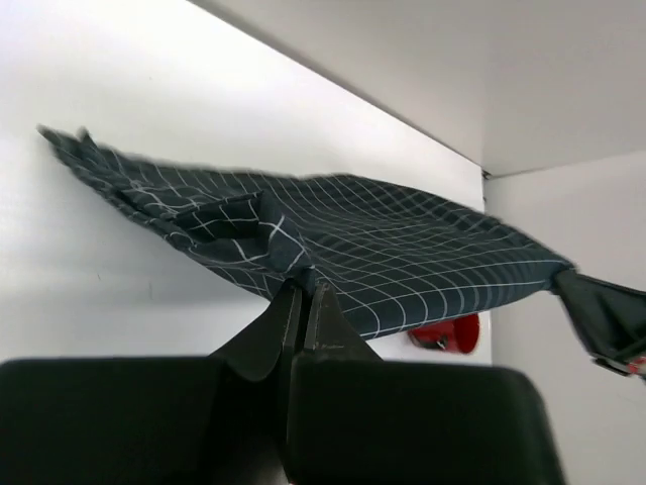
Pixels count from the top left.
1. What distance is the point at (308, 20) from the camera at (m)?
Around 0.466m.
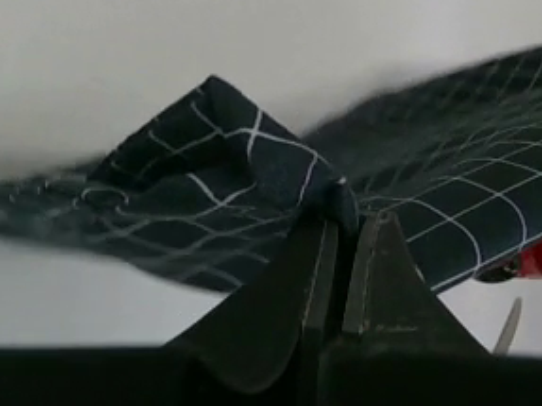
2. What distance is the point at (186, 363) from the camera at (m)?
Around 0.044m.
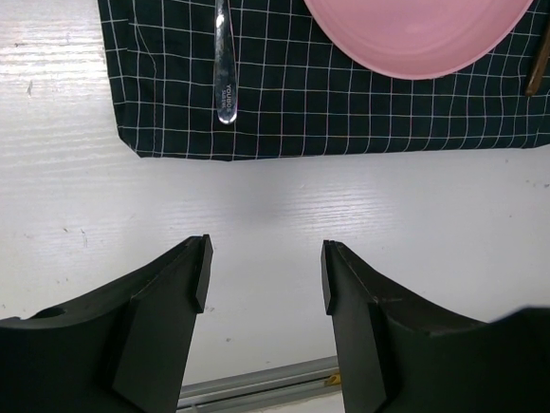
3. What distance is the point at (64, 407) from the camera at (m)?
Around 0.061m.
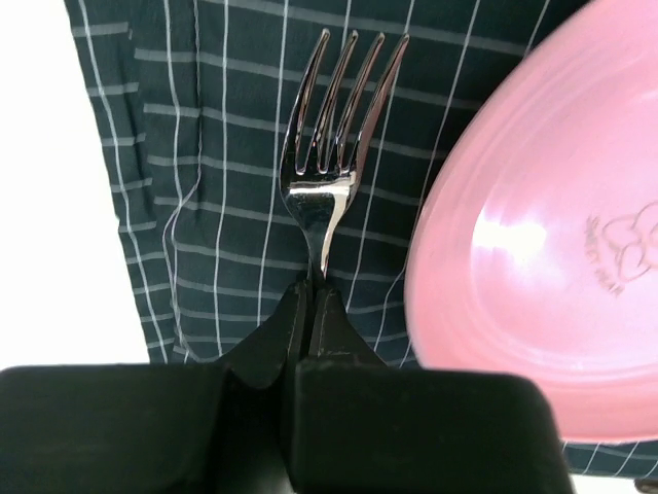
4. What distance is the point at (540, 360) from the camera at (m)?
Around 0.186m.
